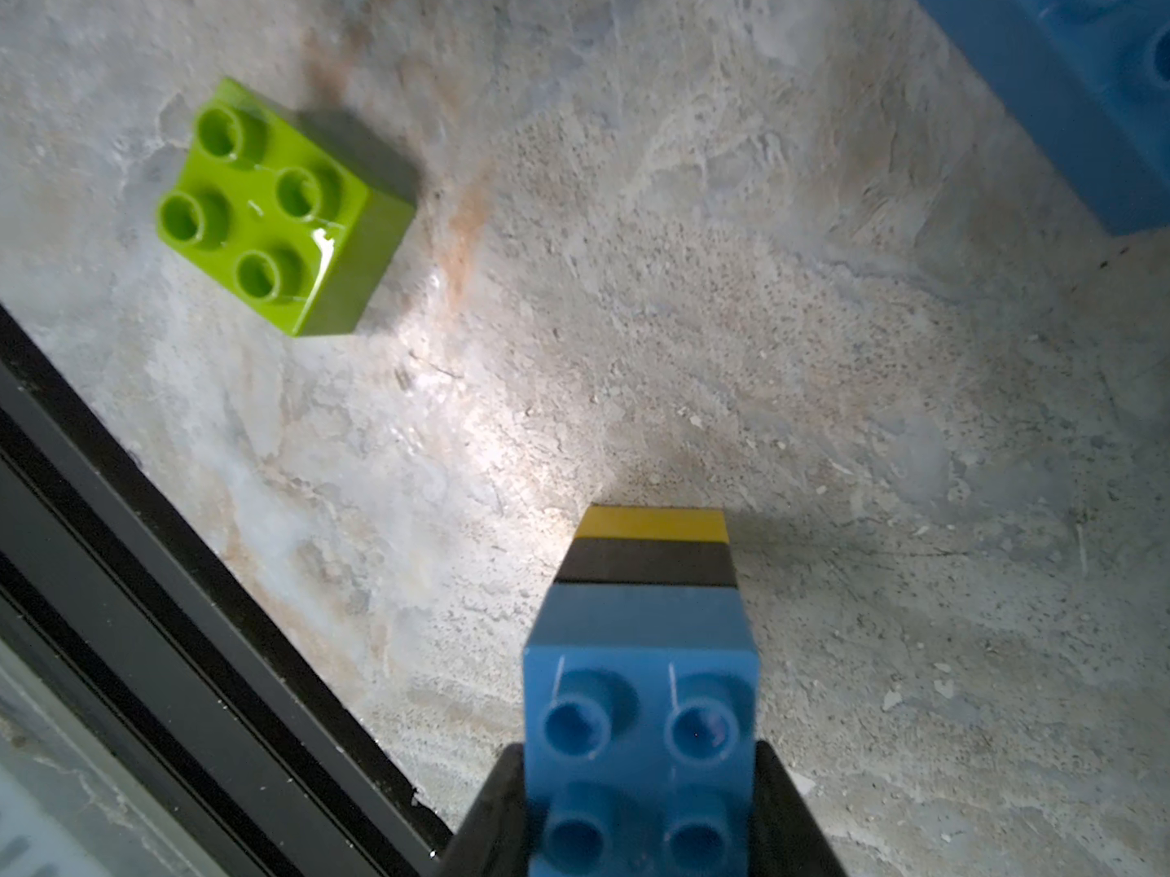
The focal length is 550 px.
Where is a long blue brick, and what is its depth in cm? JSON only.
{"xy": [639, 658], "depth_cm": 7.5}
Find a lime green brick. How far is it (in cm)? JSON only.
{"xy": [285, 227], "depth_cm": 9.8}
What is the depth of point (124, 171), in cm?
11.2
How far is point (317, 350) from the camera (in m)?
0.119
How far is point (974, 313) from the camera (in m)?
0.110
